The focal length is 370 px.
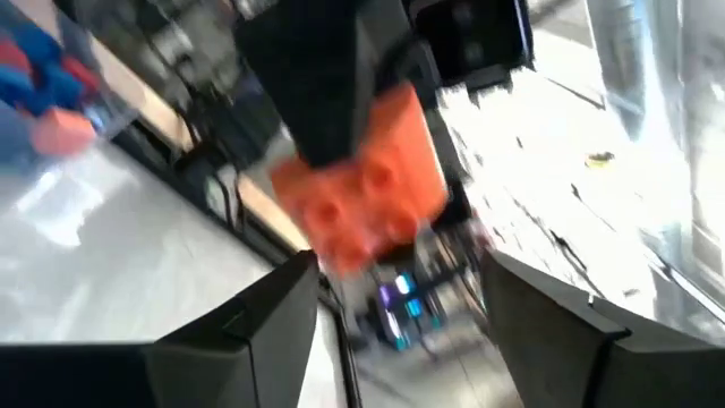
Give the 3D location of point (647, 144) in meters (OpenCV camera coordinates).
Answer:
(2.083, -0.422, 2.649)

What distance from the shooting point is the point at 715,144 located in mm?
2298

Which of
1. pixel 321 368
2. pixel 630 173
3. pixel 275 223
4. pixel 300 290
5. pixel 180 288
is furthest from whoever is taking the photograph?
pixel 630 173

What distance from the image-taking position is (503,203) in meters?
4.168

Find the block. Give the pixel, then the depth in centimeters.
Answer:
[368,187], 9.0 centimeters

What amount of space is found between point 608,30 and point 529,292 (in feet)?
10.427

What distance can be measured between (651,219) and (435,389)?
2.269m

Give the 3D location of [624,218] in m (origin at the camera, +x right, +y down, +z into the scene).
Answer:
(2.251, 0.130, 3.112)

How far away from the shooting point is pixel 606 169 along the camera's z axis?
3.060 meters

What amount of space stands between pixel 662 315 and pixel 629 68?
208.8 cm

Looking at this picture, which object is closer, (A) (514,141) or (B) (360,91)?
(B) (360,91)

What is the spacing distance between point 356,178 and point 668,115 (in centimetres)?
316.6

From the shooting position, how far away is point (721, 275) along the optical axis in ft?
8.576

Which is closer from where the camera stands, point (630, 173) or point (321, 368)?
point (321, 368)

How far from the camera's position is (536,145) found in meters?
3.622

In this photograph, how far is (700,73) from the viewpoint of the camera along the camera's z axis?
7.223 ft

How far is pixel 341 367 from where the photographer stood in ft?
2.042

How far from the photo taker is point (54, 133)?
308 millimetres
